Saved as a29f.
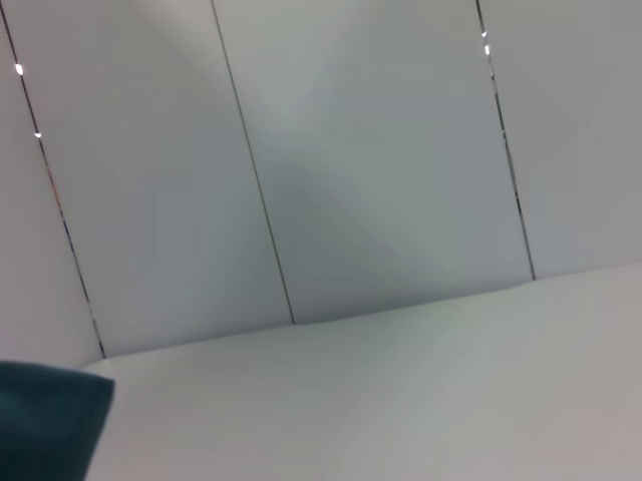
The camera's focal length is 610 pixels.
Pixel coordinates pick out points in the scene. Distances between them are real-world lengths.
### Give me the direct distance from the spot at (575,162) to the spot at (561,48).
About 6.2 inches

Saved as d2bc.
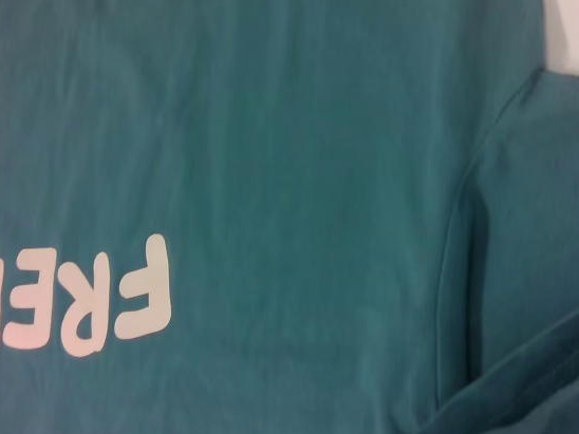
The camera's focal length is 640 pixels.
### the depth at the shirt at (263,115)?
About 11.8 inches

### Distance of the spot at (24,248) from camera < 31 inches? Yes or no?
Yes

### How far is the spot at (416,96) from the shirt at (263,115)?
About 2.9 inches

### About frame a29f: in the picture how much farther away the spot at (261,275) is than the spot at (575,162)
About 6.6 inches

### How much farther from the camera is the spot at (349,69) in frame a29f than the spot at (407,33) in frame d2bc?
25.6 inches

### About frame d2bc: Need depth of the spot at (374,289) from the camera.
About 9.8 inches

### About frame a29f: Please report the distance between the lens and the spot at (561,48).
About 32.8 inches

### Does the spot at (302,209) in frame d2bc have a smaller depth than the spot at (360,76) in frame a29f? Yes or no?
Yes

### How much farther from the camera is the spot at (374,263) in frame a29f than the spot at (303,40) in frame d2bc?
26.1 inches

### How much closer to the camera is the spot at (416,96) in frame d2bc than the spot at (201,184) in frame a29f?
30.1 inches

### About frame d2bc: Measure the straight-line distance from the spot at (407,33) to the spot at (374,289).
About 4.3 inches

